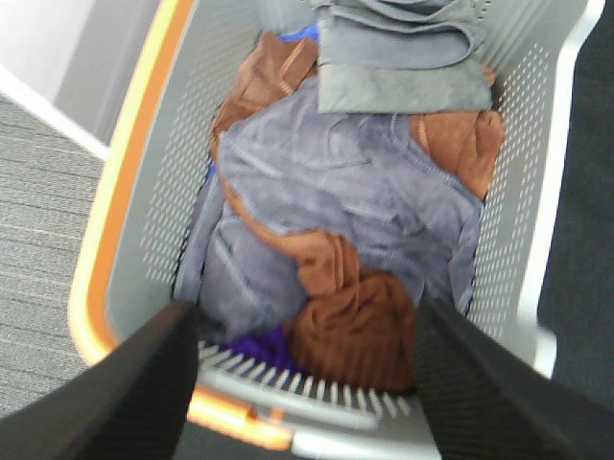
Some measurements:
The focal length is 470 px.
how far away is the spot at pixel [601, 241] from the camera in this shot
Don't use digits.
Forty-five centimetres.
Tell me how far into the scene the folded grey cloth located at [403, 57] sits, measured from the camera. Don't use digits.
Forty-four centimetres.
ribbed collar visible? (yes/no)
No.
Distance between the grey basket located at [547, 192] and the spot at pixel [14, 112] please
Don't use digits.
One hundred forty-three centimetres.
